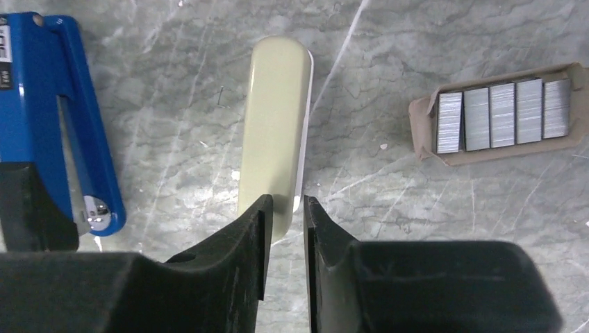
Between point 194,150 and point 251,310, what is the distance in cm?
13.2

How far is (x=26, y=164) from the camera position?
165 mm

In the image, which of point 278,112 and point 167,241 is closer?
point 278,112

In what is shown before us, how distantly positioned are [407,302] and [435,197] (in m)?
0.18

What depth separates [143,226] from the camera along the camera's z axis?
0.752 ft

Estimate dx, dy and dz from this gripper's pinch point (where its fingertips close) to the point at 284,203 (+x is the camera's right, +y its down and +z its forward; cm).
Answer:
(-0.2, 0.1, 0.3)

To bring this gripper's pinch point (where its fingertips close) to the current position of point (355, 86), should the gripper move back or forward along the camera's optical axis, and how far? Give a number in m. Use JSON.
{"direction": "forward", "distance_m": 0.029}

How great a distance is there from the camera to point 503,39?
16.1cm

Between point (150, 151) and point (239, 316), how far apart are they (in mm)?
163

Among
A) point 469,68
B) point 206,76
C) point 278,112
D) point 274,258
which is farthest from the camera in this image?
point 274,258

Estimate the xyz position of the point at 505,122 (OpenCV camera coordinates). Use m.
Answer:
(0.115, -0.024, 0.168)

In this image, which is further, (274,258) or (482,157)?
(274,258)

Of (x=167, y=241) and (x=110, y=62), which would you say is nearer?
(x=110, y=62)

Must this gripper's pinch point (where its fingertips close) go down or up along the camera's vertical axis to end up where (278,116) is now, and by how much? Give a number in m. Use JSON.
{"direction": "up", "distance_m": 0.042}

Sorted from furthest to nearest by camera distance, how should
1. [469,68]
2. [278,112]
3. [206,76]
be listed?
[206,76] > [469,68] > [278,112]

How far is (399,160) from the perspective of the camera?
188 millimetres

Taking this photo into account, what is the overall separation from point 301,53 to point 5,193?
0.18 meters

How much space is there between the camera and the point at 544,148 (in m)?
0.17

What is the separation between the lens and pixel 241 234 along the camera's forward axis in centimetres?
9.5

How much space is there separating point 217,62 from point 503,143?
0.575ft

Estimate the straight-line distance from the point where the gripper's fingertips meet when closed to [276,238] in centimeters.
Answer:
2.3

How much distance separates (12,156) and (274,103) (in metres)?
0.15

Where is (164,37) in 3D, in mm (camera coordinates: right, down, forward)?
(-83, -79, 185)

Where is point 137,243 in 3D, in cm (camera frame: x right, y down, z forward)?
(-12.7, 6.2, 23.5)

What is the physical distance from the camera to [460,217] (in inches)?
7.60

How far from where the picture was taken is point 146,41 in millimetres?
187

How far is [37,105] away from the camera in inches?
6.59
